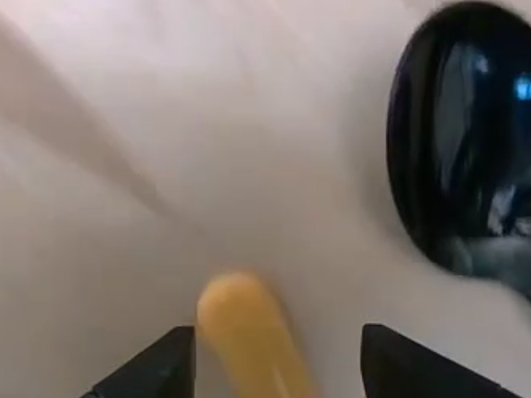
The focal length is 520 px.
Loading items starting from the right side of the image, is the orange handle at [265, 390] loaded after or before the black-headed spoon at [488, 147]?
after
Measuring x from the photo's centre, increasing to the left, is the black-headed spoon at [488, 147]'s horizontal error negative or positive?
negative
